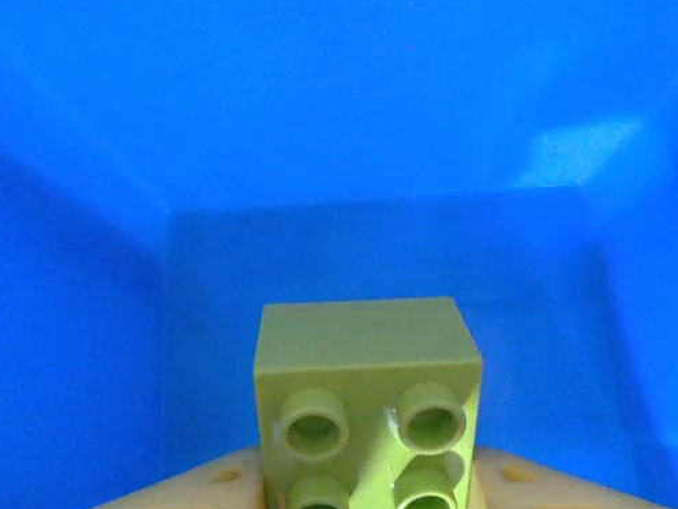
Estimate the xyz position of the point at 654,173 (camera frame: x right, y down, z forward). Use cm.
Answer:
(7.4, -1.9, 12.3)

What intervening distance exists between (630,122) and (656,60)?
1.9 centimetres

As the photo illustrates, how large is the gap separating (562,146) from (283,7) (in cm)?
8.3

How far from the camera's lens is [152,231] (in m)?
0.15

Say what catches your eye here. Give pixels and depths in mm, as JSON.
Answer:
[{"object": "lime-green brick", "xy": [370, 397], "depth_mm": 71}]

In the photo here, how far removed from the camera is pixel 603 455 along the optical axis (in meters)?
0.14

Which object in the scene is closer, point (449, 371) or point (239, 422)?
point (449, 371)

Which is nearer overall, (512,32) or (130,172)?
(512,32)

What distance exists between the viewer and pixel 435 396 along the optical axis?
6.9 cm

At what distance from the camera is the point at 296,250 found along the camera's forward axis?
15.9cm

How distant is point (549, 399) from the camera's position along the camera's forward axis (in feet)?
0.47

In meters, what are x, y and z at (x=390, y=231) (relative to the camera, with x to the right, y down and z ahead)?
(0.015, -0.007, 0.158)

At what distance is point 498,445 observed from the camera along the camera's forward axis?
0.14 m

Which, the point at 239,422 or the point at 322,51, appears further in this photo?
the point at 239,422

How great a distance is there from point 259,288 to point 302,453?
8.9 cm

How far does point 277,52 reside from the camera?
0.349ft

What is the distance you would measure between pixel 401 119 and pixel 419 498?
8.5cm

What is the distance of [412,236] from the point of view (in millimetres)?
158
